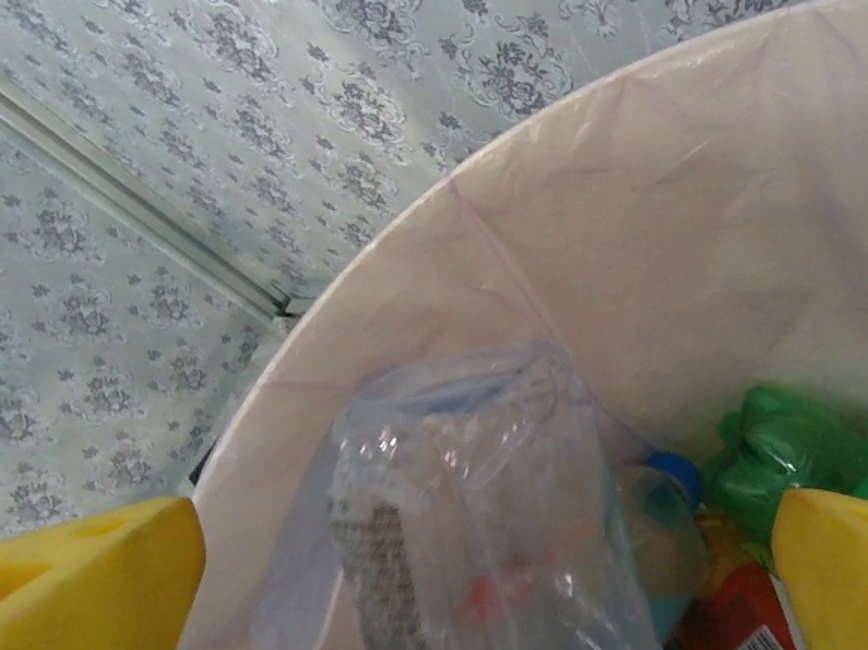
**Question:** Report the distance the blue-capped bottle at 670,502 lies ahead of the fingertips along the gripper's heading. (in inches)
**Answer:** 4.4 inches

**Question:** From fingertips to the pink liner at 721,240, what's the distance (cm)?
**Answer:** 14.1 centimetres

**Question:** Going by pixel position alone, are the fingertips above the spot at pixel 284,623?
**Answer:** yes

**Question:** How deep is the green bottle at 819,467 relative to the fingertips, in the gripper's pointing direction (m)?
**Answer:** 0.113 metres

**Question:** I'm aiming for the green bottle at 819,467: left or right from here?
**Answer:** right

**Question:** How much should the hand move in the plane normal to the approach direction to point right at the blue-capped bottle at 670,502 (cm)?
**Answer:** 7.6 centimetres right, 10.4 centimetres down

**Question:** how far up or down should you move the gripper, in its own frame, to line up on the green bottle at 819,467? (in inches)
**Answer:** 3.5 inches down

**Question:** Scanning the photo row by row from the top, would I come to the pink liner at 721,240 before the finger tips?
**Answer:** yes

